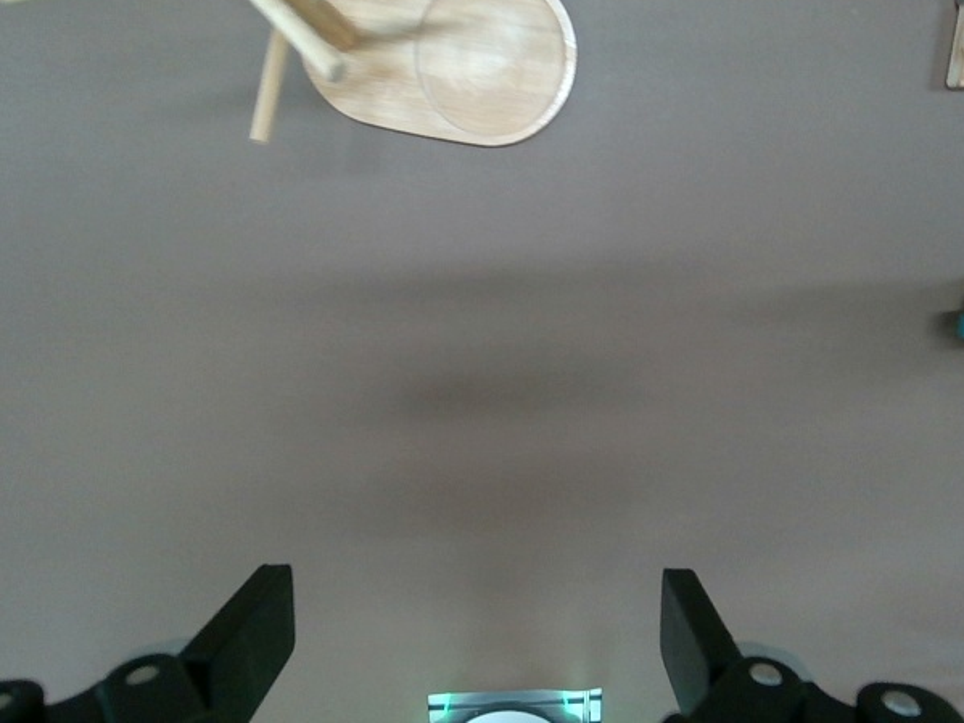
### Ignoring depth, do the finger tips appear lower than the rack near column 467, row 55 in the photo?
Yes.

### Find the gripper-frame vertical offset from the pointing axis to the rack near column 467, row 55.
Move 0.262 m up.

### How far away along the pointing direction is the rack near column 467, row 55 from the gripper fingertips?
Approx. 0.355 m.

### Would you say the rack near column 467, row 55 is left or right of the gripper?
The answer is left.

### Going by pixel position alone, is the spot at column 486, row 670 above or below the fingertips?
The spot at column 486, row 670 appears below the fingertips in the photo.

